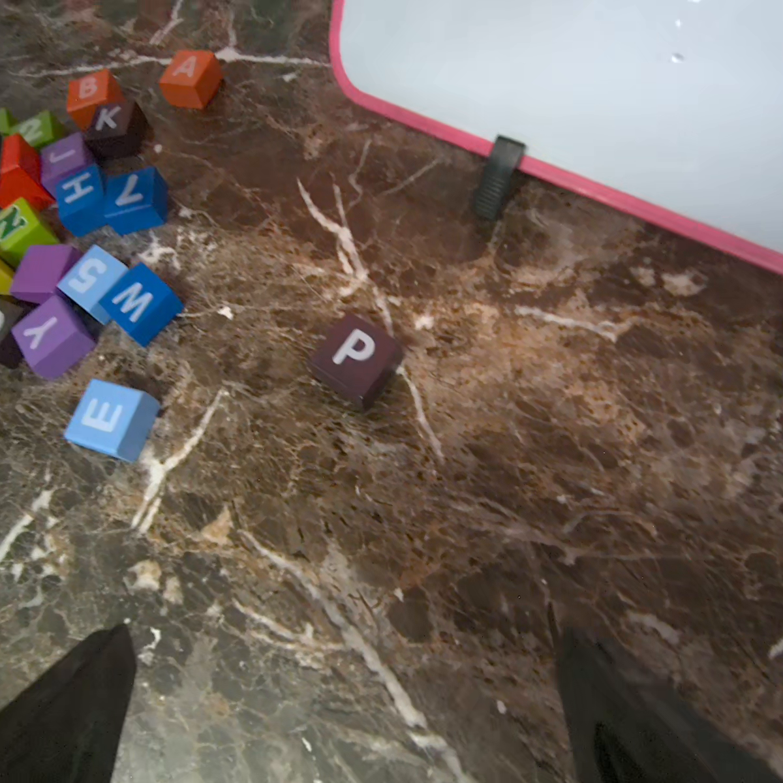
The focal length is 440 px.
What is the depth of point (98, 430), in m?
0.20
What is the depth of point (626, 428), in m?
0.17
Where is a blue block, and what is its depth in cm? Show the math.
Location: (115, 417)
Edges: (78, 405), (148, 433)
Apparent span = √((148 − 78)² + (433 − 405)²) = 75 px
Real span ≈ 3.4 cm
Distance = focal length × real span ÷ apparent span = 440 × 3.4 ÷ 75 = 19.9 cm
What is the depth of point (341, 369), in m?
0.19
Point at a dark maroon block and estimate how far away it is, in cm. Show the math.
Location: (115, 134)
Edges: (83, 136), (147, 125)
Apparent span = √((147 − 83)² + (136 − 125)²) = 65 px
Real span ≈ 4.0 cm
Distance = focal length × real span ÷ apparent span = 440 × 4.0 ÷ 65 = 27.1 cm
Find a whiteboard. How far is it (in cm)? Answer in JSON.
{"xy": [767, 123], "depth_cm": 14.9}
